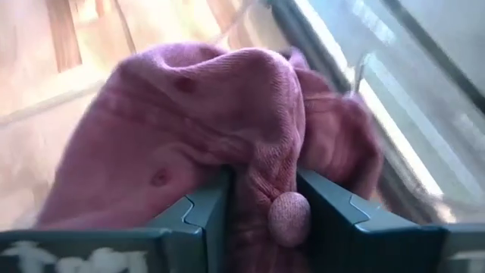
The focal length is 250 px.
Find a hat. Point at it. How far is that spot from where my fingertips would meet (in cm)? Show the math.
Where the fingertips would meet: at (265, 177), depth ≈ 10.9 cm
Hat: at (189, 114), depth ≈ 9.9 cm
Ahead = object depth - fingertip depth = 9.9 - 10.9 = -1.0 cm
Right of the fingertips ≈ -3.1 cm
Down from the fingertips ≈ -2.7 cm
Distance = sqrt(ahead^2 + right^2 + down^2) = sqrt((-1.0)^2 + (-3.1)^2 + (-2.7)^2) = 4.2 cm
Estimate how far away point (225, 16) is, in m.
0.25
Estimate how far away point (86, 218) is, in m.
0.10
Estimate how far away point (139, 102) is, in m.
0.10
